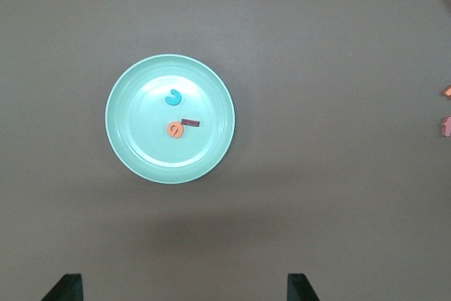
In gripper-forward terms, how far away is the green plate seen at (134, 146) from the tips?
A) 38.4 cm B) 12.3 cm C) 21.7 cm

A

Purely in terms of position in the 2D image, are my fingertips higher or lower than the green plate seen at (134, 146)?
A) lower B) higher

A

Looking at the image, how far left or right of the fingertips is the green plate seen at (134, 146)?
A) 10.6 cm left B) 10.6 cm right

A

